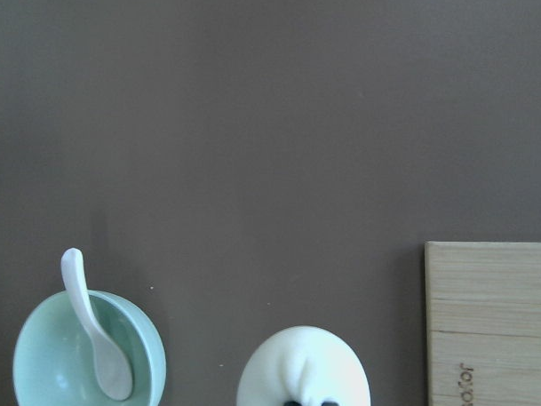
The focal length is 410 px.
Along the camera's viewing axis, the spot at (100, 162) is 401mm out.
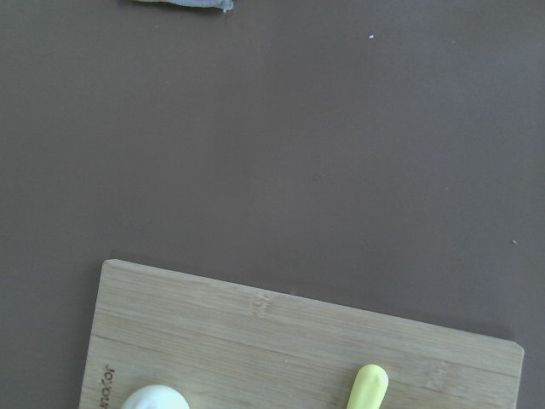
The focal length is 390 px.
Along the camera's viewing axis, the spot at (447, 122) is 302mm out.
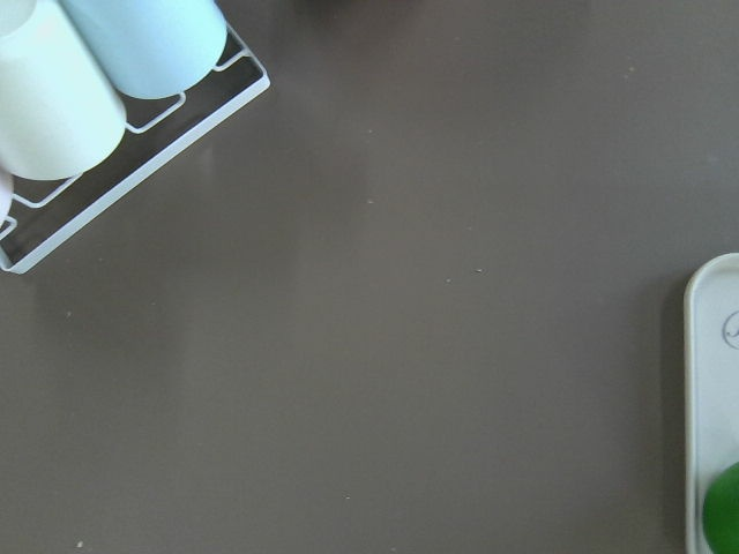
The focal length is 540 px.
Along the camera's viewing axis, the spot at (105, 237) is 382mm out.
